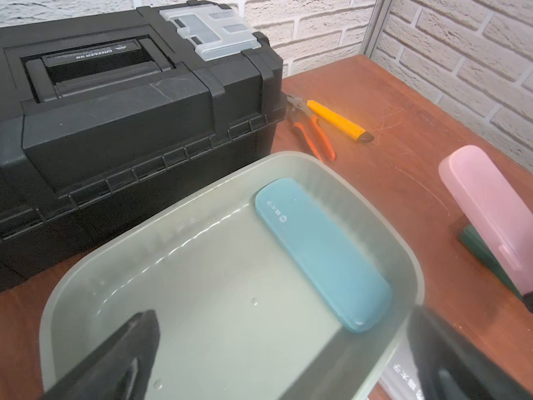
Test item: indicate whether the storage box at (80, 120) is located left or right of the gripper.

left

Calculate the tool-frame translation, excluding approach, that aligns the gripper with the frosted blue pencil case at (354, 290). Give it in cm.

8.4 cm to the right, 19.0 cm down

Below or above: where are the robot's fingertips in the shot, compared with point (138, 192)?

below

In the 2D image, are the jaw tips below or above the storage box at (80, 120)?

below

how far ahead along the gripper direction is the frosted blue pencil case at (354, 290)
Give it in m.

~0.170 m

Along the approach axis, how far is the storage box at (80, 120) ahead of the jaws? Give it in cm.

~16.9 cm

